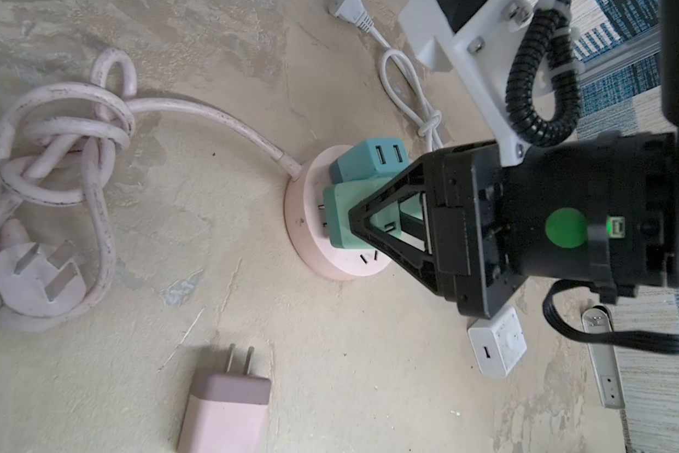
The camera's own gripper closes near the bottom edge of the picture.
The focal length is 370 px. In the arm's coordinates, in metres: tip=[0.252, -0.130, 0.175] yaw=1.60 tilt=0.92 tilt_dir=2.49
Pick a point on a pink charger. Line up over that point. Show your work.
Pink charger: pixel (224, 418)
Spot straight below the gripper: (183, 375)
Error right in the image ≈ 0.016 m
Error up in the image ≈ -0.020 m
Image right, in the arm's axes = (cos(yaw), sin(yaw)) = (cos(1.60), sin(1.60)) = (-0.029, 1.000)
Image up, in the arm's axes = (-sin(yaw), cos(yaw)) = (-1.000, -0.029)
Move = error right × image right + error up × image up = 0.016 × (-0.029, 1.000) + (-0.020) × (-1.000, -0.029) = (0.020, 0.017) m
Goal = tip + move = (0.252, -0.130) + (0.020, 0.017) = (0.272, -0.113) m
Distance to move = √(0.020² + 0.017²) = 0.026 m
Lined up before the move (within 0.02 m)? 0.026 ≥ 0.02, so no
